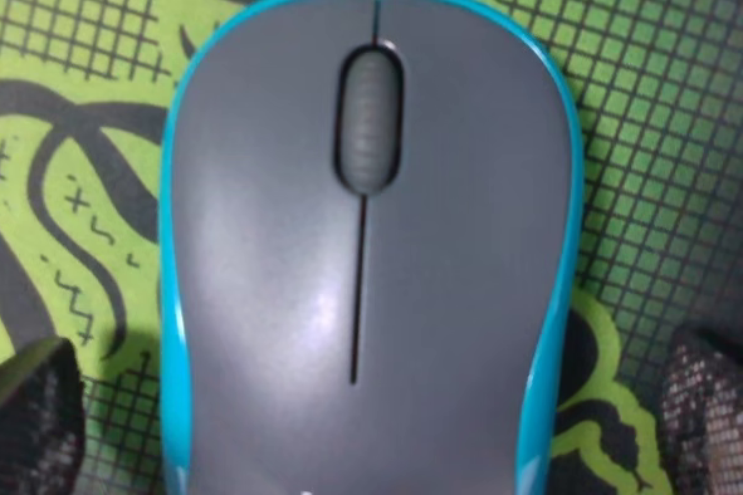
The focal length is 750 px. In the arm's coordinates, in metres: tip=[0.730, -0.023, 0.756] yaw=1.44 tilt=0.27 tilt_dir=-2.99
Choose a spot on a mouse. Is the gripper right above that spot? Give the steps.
Mouse: at (366, 255)
Going straight down, the gripper lands at: (367, 392)
Error right in the picture: about 0.001 m
Error up in the picture: about 0.026 m
Picture right, in the arm's axes = (cos(yaw), sin(yaw)) = (cos(1.44), sin(1.44)) = (0.130, 0.991)
Picture up, in the arm's axes = (-sin(yaw), cos(yaw)) = (-0.991, 0.130)
Move = error right * picture right + error up * picture up = 0.001 * (0.130, 0.991) + 0.026 * (-0.991, 0.130) = (-0.026, 0.004) m
New position = tip + move = (0.730, -0.023) + (-0.026, 0.004) = (0.704, -0.019) m
Length of the move = sqrt((-0.026)^2 + 0.004^2) = 0.026 m
Lined up (within 0.02 m)? 0.026 >= 0.02, so no
